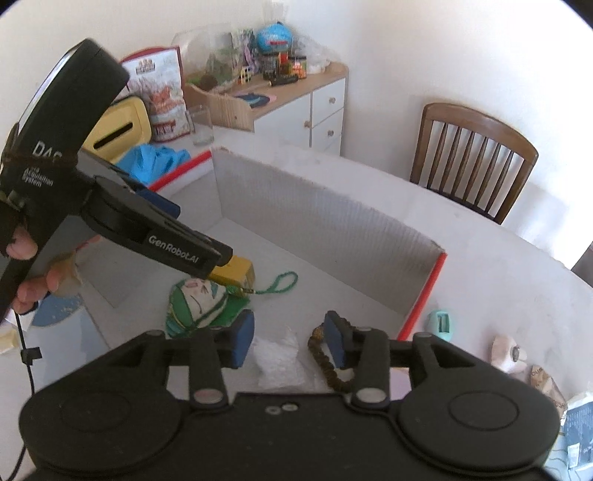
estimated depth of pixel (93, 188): 4.1 in
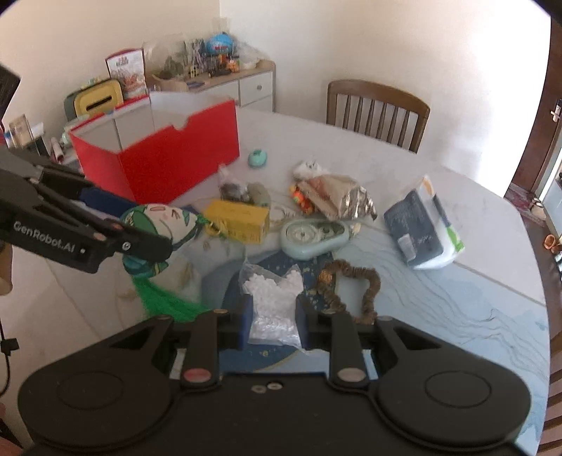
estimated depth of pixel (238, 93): 38.6 in
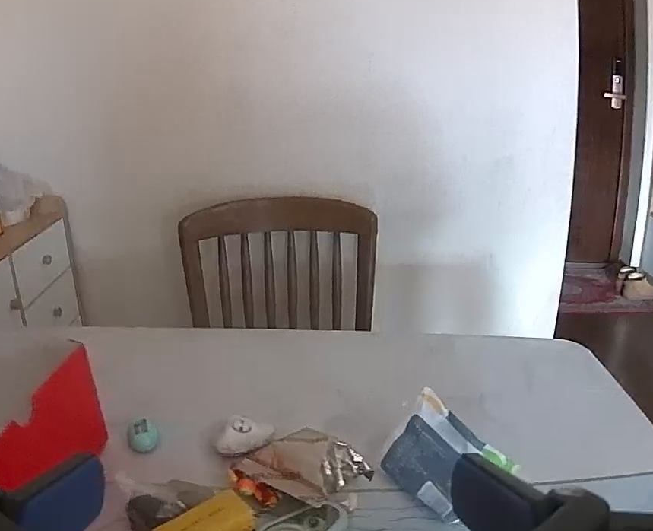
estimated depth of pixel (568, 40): 47.9 in
